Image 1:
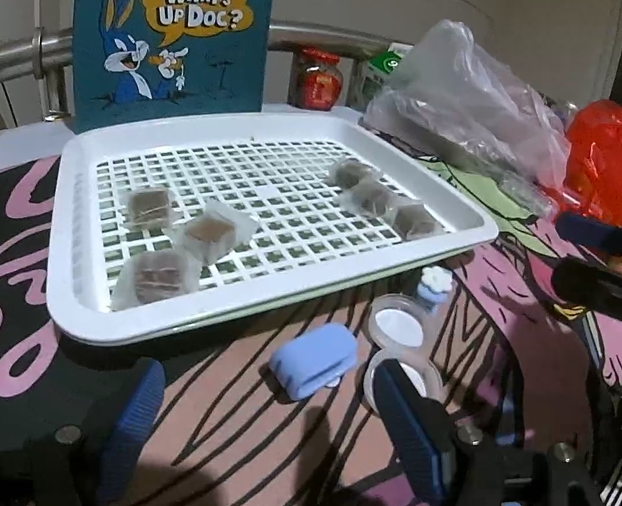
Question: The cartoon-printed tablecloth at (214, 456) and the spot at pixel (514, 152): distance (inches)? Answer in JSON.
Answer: {"value_in": 19.7}

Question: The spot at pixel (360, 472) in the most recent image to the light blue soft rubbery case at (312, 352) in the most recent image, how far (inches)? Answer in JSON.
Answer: {"value_in": 2.3}

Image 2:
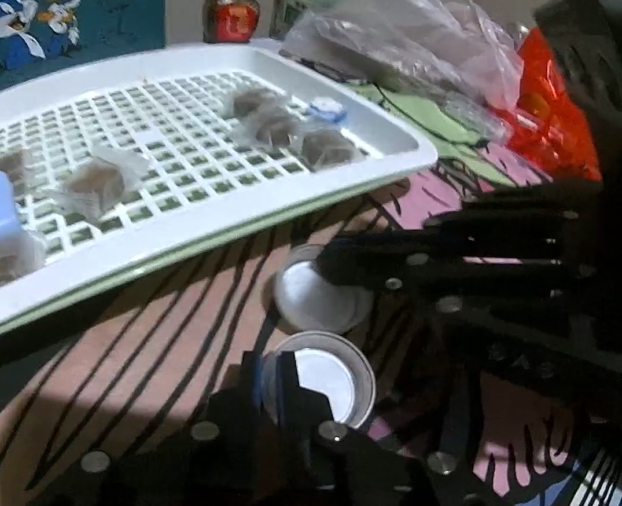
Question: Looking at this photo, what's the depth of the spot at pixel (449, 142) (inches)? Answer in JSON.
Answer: {"value_in": 12.7}

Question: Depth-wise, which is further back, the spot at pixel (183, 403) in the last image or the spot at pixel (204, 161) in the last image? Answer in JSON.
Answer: {"value": "spot at pixel (204, 161) in the last image"}

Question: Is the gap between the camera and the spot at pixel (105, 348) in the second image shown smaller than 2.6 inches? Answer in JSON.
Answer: {"value": false}

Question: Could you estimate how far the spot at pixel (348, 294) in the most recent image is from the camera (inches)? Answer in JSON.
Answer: {"value_in": 6.4}

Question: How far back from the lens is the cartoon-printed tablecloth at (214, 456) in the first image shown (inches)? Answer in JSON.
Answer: {"value_in": 5.0}

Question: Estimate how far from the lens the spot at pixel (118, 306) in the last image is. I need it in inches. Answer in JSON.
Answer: {"value_in": 5.3}

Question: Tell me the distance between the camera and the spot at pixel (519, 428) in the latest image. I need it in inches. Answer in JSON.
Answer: {"value_in": 5.2}

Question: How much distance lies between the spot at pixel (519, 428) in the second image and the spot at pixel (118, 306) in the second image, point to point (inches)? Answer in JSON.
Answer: {"value_in": 7.5}

